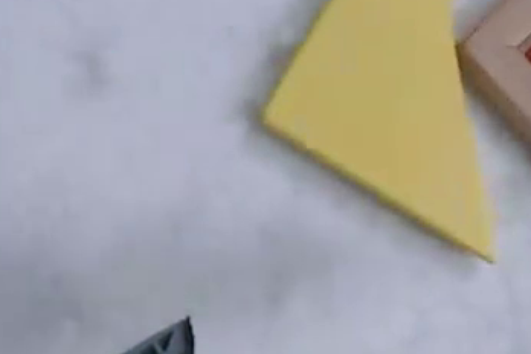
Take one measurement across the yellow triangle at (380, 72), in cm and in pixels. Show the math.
Real span ≈ 4.7 cm
Edges: (269, 93), (457, 59)
Span in the image = √((457 - 269)² + (93 - 59)²) = 191 px
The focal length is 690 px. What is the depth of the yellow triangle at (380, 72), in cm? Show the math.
Depth = focal length × real span / span in the image = 690 × 4.7 / 191 = 17.0 cm
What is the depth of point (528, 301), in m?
0.18
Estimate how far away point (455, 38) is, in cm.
17.1
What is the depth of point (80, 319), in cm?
17.4
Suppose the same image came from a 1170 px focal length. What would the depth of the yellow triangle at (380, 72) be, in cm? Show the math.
Depth = focal length × real span / span in the image = 1170 × 4.7 / 191 = 28.8 cm
